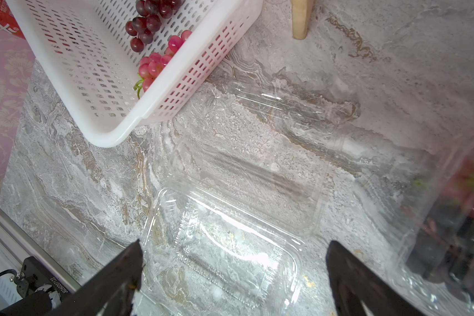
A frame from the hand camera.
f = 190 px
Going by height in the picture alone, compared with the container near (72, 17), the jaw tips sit lower.
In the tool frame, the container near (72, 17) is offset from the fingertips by 25.6 centimetres to the left, 12.5 centimetres up and 28.7 centimetres forward.
